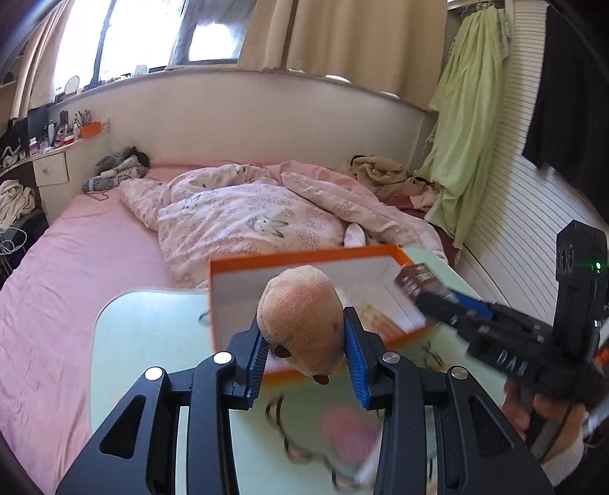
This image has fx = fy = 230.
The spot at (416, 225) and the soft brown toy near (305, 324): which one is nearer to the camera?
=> The soft brown toy near (305, 324) is nearer.
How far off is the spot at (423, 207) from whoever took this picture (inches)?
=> Approximately 32.8in.
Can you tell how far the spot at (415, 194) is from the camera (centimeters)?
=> I'd say 91.2cm.
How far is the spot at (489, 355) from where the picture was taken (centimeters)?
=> I'd say 9.1cm.
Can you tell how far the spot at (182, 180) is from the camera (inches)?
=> 23.2in.
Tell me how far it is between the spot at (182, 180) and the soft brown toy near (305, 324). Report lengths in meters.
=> My estimate is 0.653m.
